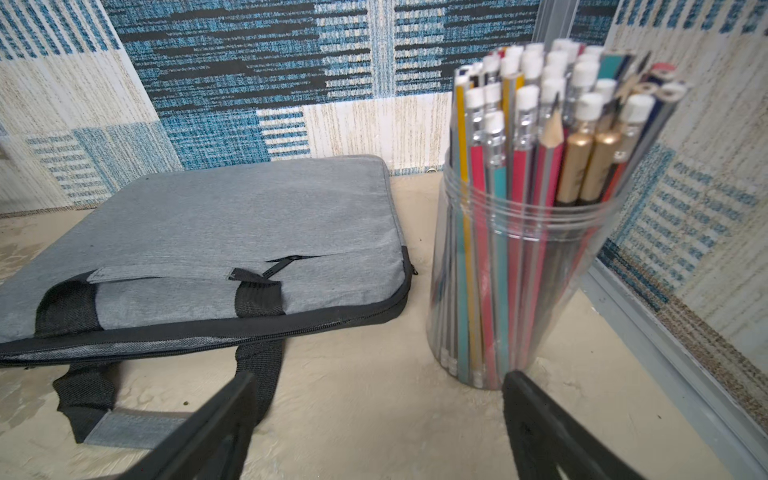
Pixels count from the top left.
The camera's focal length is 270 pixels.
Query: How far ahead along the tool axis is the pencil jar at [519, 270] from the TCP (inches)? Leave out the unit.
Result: 2.0
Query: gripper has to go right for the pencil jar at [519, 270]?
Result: Yep.
